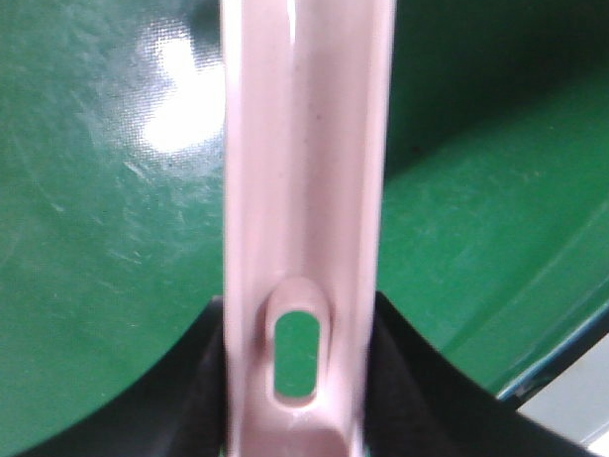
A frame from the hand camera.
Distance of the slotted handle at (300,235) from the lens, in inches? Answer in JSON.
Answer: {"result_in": 4.4}
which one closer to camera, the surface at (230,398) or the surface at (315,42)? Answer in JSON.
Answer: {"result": "surface at (230,398)"}
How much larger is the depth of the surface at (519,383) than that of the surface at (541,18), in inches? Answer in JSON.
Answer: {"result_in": 3.4}
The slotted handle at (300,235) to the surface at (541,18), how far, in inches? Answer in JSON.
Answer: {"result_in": 4.2}
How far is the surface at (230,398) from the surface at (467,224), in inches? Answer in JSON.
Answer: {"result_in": 5.6}
